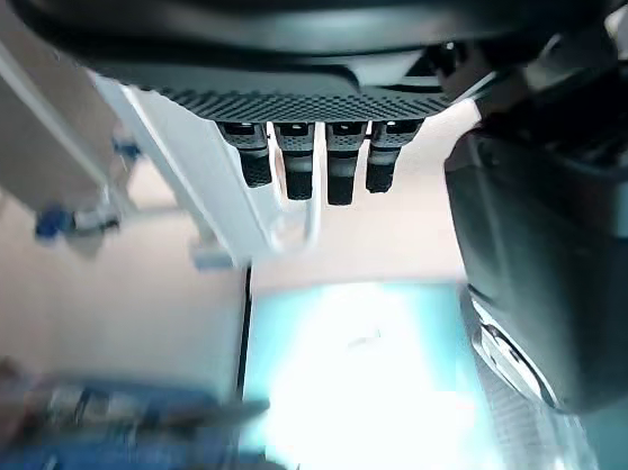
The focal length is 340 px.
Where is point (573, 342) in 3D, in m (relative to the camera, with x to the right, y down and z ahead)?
(0.048, 0.020, 0.061)

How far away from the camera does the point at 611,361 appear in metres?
0.06

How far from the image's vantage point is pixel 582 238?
0.05 m

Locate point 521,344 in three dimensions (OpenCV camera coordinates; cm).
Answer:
(4.5, 2.4, 7.2)

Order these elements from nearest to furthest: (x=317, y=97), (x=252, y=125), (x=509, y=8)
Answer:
(x=509, y=8)
(x=317, y=97)
(x=252, y=125)

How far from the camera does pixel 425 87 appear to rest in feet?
0.21

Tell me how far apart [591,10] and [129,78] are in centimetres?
6.6

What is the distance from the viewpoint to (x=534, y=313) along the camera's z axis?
0.06m

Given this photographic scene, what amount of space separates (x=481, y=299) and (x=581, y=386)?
0.03 m

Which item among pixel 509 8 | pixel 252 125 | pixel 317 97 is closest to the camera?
pixel 509 8

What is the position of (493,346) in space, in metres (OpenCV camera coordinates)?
(0.048, 0.030, 0.088)

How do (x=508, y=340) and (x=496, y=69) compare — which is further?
(x=508, y=340)

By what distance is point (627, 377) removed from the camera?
6.4cm

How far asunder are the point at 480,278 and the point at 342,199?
145mm

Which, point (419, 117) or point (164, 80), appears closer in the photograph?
point (164, 80)

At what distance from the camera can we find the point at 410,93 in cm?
6.7

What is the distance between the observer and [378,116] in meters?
0.08

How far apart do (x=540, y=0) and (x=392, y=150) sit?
11.8 centimetres

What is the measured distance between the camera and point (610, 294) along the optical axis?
0.165ft

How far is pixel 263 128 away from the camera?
13.0 centimetres

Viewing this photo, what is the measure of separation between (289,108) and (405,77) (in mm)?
25

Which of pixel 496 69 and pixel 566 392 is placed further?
pixel 566 392
